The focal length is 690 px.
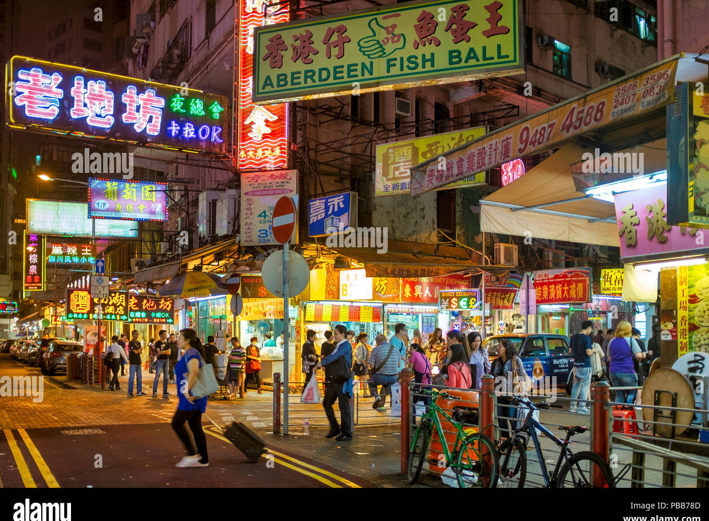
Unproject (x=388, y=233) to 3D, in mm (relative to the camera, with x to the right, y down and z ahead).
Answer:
(1097, -870, 22409)

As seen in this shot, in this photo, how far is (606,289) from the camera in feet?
73.8

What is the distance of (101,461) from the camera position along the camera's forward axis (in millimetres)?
9009

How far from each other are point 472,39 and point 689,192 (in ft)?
21.0

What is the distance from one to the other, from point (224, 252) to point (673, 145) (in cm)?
1838

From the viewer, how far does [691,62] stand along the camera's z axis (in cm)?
619

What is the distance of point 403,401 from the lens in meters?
8.54

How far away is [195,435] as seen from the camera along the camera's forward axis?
887cm

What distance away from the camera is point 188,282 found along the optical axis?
21.9 meters

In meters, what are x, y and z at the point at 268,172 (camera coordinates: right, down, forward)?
(-2.54, -2.59, 20.21)

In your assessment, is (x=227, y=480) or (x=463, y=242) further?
(x=463, y=242)

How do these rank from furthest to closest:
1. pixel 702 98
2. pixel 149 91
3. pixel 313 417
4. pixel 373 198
pixel 373 198
pixel 149 91
pixel 313 417
pixel 702 98

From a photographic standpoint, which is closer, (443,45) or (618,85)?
(618,85)

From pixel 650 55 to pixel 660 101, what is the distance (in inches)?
1132

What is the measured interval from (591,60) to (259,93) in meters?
19.7

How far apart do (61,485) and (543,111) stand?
22.4 ft

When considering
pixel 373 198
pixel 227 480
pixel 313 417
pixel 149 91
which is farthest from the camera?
pixel 373 198

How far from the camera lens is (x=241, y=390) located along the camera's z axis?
19424mm

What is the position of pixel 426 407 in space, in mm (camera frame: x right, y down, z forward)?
(915, 1870, 8703)

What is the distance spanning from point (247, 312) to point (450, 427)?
16581 mm

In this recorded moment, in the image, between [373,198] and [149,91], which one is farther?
[373,198]

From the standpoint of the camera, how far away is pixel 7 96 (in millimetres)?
16210

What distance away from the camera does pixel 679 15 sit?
1059 centimetres
